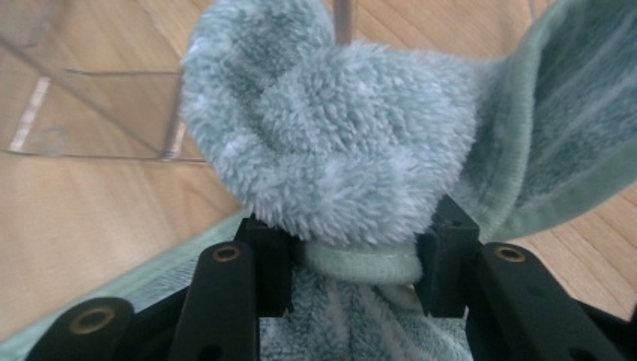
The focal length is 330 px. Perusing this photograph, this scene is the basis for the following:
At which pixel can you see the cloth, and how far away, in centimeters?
(331, 151), 8.1 centimeters

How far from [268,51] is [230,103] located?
0.057ft

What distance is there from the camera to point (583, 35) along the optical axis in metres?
0.084

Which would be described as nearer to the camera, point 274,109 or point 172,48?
point 274,109

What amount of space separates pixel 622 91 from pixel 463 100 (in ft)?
0.127

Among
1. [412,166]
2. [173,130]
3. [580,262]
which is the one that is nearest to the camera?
[412,166]

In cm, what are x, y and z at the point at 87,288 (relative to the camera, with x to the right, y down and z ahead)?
(-9.5, 4.4, 13.3)

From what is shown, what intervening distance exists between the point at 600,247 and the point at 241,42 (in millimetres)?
145

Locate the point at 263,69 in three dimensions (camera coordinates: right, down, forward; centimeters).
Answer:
(-1.4, -2.9, 8.7)

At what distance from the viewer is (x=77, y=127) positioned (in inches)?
6.24

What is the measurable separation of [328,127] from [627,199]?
12.8cm

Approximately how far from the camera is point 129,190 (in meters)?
0.145

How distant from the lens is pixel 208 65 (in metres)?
0.081

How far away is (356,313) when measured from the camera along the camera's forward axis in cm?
8.4

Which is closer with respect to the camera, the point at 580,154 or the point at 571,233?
the point at 580,154

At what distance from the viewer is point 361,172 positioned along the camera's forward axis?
7.7cm

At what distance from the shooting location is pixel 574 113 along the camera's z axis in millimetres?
89

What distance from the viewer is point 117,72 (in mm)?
167
